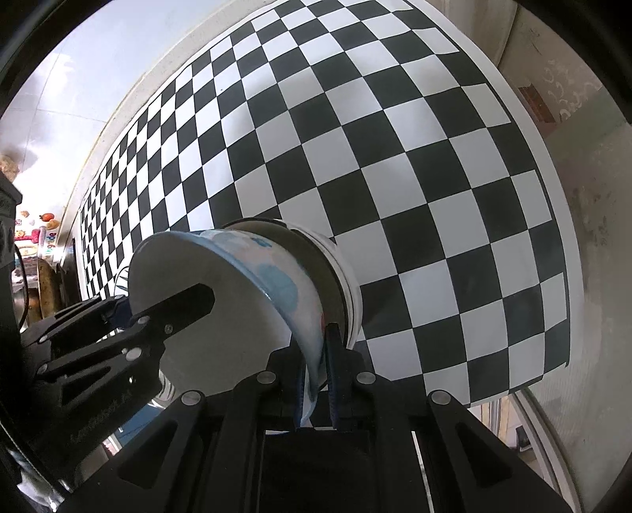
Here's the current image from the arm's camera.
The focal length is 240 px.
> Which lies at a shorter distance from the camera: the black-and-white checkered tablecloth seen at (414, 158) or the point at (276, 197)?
the black-and-white checkered tablecloth seen at (414, 158)
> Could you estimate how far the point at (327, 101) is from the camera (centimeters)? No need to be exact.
roughly 19cm
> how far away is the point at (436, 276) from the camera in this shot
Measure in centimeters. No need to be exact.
roughly 18cm
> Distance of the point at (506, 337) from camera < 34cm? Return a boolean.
true
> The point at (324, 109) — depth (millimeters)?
roughly 193mm
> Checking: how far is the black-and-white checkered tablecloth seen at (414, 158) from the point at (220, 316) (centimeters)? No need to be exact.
roughly 19cm
